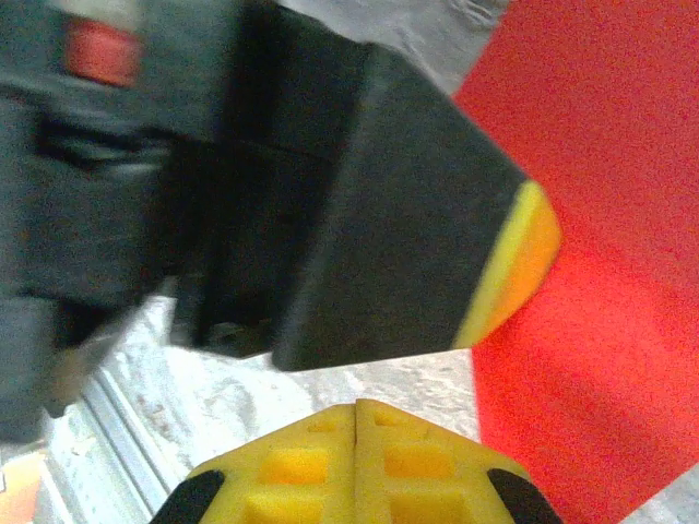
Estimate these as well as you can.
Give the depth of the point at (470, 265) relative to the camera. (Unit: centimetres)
About 7.8 centimetres.
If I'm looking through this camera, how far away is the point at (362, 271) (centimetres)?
About 7.4 centimetres.
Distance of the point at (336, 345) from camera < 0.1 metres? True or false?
True.
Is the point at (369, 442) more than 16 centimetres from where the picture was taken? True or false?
False.
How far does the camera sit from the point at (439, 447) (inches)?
About 2.8 inches.
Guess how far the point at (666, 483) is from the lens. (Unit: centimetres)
About 9.8 centimetres.
